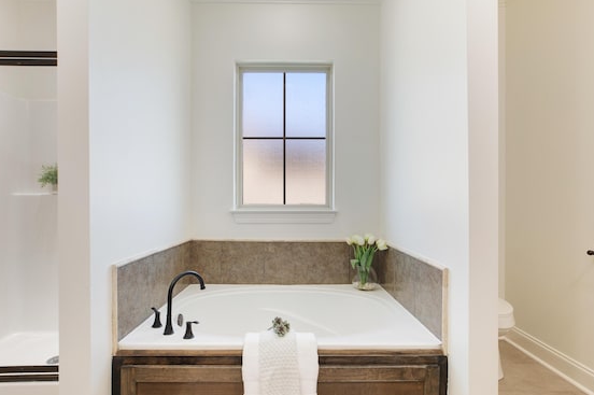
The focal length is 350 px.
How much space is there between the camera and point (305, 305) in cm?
242

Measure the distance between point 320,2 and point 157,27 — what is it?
1264 millimetres

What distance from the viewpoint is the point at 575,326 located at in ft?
7.09

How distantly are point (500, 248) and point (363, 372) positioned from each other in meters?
1.97

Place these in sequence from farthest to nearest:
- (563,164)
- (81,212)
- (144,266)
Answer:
1. (563,164)
2. (144,266)
3. (81,212)

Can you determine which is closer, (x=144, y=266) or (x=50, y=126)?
(x=144, y=266)

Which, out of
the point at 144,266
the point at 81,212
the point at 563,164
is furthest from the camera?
the point at 563,164

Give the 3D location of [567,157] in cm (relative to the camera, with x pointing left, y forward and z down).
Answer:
(-174, 223, -26)

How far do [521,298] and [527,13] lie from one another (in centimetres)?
215

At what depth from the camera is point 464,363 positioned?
135 centimetres

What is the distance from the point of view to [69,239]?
130 centimetres

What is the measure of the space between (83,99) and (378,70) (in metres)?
2.06

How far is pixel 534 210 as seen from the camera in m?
2.52

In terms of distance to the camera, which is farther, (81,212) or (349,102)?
(349,102)

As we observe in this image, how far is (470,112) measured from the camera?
53.1 inches

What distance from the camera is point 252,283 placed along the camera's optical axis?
2.63 meters

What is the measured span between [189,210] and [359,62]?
171 cm

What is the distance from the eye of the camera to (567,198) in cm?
223

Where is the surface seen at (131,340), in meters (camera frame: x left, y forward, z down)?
(0.73, 1.54, 0.63)

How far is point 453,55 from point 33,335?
9.79 feet

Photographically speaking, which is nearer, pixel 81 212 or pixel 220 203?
pixel 81 212

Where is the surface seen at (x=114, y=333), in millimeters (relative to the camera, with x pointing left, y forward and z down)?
(771, 1479, 574)

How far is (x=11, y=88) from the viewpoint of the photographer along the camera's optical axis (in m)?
2.28
